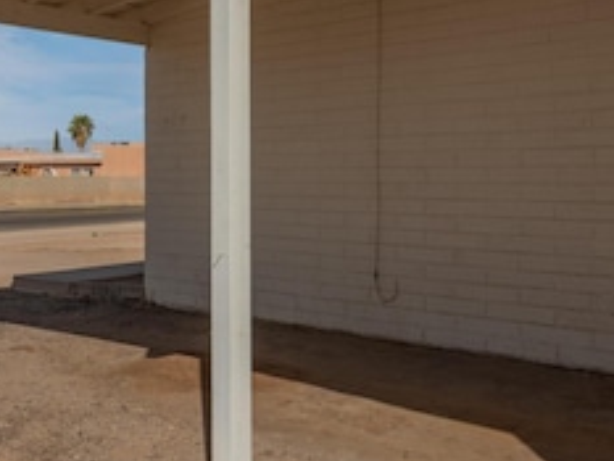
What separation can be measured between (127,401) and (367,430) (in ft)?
4.96

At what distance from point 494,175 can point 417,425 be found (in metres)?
2.40

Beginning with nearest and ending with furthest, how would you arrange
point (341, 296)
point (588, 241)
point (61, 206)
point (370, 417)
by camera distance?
point (370, 417) < point (588, 241) < point (341, 296) < point (61, 206)

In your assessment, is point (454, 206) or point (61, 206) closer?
point (454, 206)

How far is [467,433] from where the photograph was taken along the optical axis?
187 inches

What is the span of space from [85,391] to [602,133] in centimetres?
397

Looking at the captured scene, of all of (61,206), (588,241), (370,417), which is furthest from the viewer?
(61,206)

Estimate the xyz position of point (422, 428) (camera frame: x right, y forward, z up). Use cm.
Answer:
(61, 483, -108)

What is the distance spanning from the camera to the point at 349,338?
23.8 feet

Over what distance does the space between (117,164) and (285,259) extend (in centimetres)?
5826

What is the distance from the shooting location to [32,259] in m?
13.8

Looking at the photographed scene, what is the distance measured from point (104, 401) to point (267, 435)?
122 cm

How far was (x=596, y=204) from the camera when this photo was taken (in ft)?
20.1

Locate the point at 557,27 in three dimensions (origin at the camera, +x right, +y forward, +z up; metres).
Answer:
(1.78, 6.19, 1.49)

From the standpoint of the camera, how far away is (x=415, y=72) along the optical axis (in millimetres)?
6891

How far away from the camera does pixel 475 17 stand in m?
6.55

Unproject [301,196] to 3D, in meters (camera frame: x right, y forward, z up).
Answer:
(-0.07, 7.64, 0.33)

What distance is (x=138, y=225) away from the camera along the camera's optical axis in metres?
24.0

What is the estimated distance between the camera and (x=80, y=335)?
7.32 m

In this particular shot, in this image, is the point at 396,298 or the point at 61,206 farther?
the point at 61,206

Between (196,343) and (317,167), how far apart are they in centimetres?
191

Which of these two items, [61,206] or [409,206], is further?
[61,206]

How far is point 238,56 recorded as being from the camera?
3129 mm
